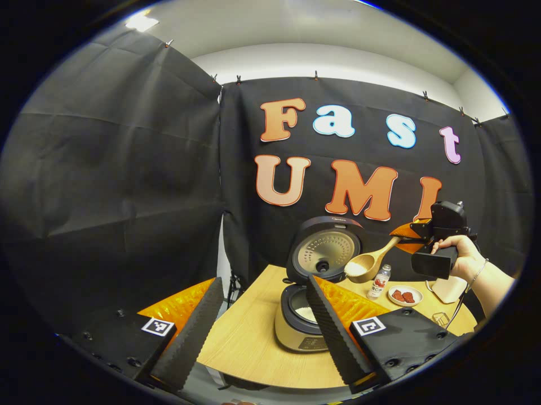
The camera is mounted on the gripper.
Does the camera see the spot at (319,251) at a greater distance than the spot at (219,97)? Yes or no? no
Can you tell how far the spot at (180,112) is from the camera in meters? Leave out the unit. 0.70
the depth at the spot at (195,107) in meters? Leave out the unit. 0.81
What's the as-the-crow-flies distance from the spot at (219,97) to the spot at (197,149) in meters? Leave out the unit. 0.56
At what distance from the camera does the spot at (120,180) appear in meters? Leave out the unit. 0.44
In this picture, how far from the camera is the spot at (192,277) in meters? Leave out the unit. 0.83
